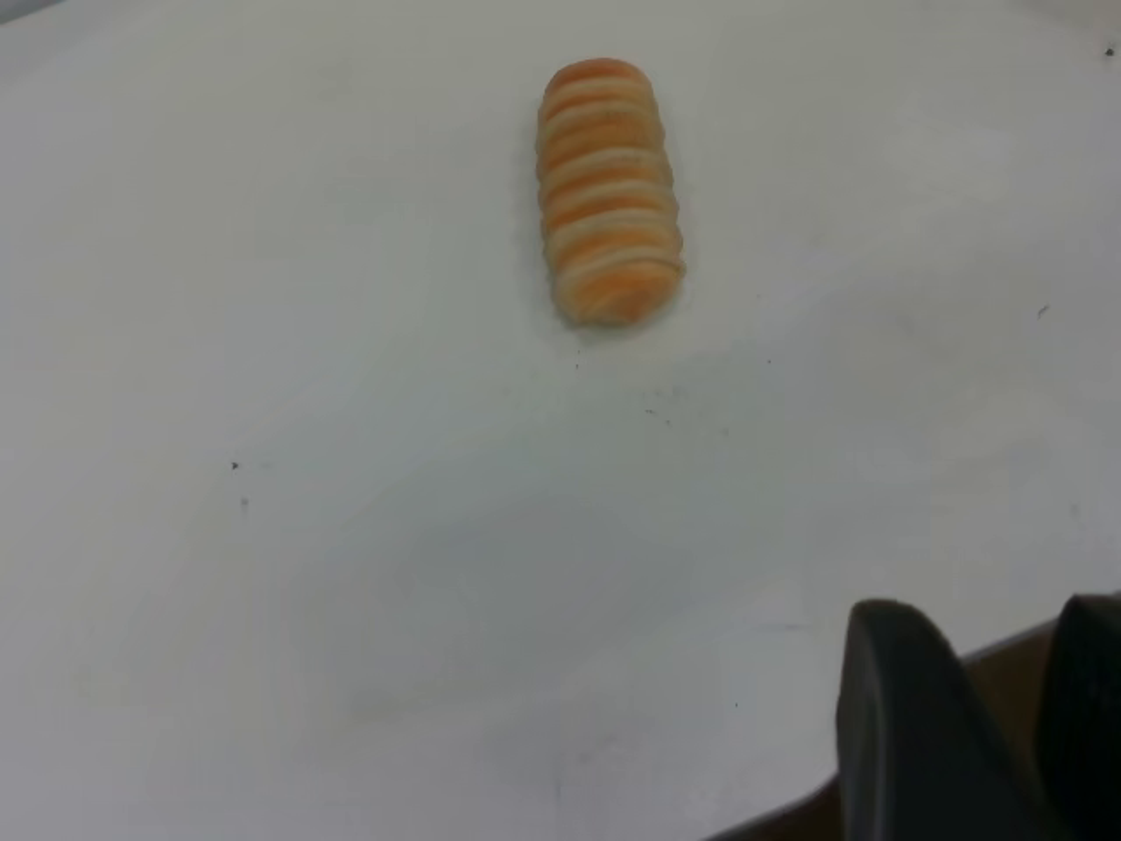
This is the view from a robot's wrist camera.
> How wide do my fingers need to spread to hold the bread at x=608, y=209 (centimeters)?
5.9 centimeters, roughly.
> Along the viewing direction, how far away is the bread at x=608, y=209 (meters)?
Approximately 0.467 meters.
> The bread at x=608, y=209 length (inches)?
Roughly 5.0 inches.
